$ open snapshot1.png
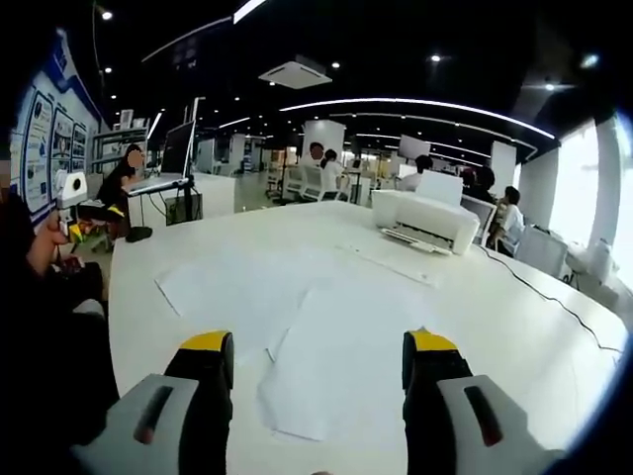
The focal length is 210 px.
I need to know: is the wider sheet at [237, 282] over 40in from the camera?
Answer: No
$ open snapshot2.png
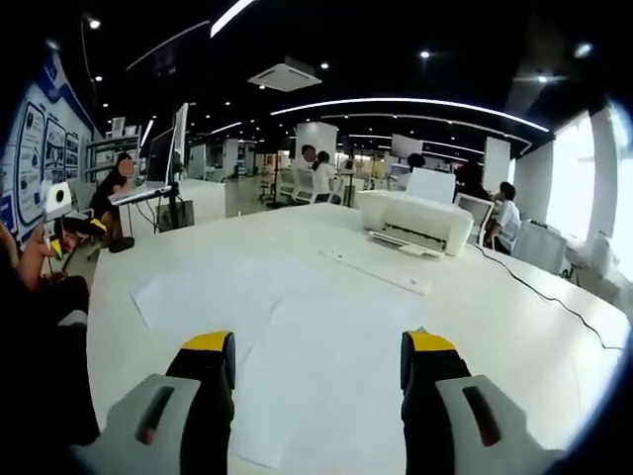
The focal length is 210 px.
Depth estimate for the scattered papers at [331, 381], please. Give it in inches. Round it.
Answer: About 8in
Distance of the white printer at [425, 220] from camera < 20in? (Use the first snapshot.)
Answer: No
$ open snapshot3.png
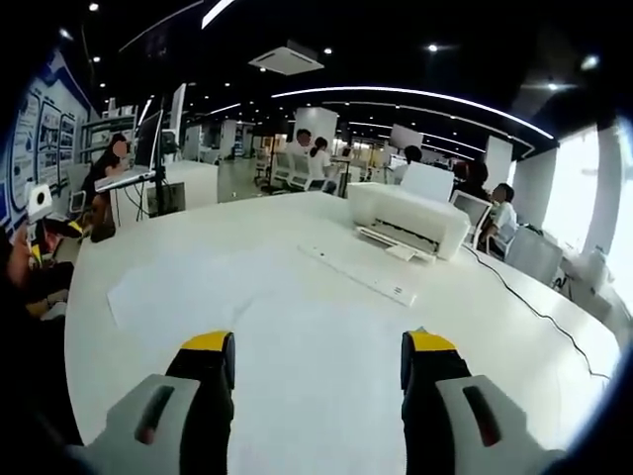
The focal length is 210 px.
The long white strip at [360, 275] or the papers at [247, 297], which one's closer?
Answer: The papers
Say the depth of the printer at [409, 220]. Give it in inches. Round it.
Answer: About 24in
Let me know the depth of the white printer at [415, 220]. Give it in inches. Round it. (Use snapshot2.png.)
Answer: About 26in
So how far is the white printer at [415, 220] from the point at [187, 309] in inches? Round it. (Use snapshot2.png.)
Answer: About 27in
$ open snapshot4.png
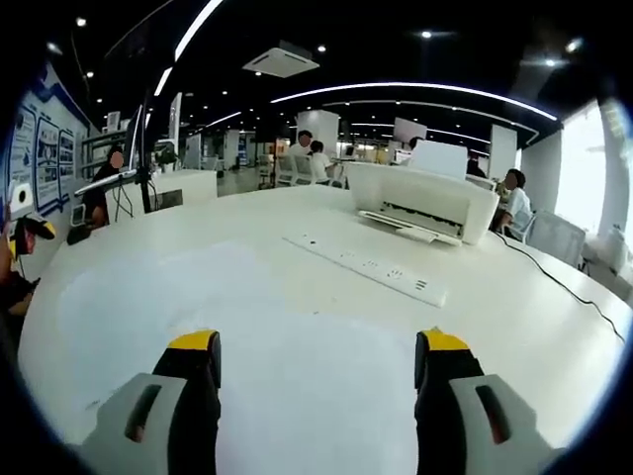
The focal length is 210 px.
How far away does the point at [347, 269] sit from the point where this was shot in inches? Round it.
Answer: About 11in
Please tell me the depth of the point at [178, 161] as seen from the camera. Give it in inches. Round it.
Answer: About 100in
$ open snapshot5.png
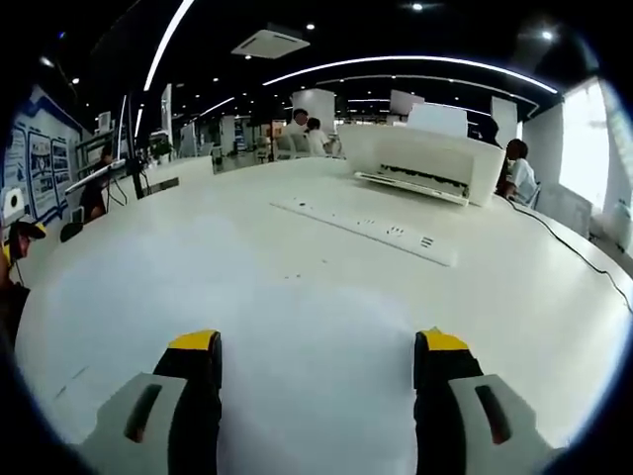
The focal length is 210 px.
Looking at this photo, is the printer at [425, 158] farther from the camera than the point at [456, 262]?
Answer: Yes
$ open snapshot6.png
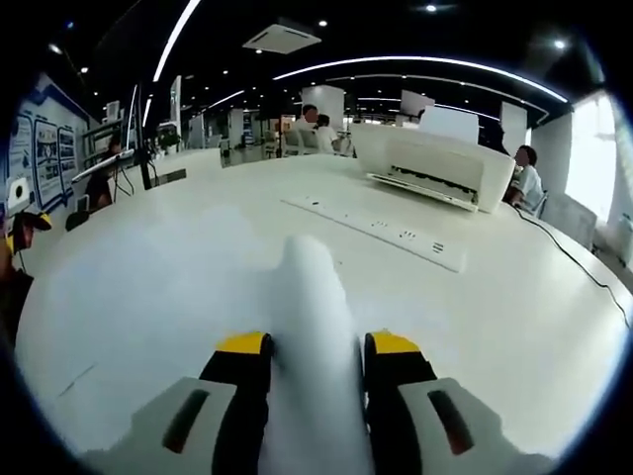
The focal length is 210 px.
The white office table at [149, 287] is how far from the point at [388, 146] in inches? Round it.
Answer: About 22in
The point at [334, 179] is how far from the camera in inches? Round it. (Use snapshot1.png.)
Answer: About 123in
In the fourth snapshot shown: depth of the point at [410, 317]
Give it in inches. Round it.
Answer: About 8in
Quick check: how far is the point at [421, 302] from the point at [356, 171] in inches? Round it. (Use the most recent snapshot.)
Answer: About 20in
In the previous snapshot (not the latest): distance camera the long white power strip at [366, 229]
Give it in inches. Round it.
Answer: About 10in
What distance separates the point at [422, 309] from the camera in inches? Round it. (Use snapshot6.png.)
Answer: About 6in
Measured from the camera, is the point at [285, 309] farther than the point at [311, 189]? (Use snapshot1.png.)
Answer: No
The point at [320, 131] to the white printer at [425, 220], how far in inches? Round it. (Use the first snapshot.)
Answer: About 197in
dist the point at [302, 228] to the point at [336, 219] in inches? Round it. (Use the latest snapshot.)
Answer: About 2in
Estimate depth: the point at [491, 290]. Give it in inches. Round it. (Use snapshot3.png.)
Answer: About 17in
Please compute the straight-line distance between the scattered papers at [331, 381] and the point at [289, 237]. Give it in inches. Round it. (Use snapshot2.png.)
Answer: About 19in
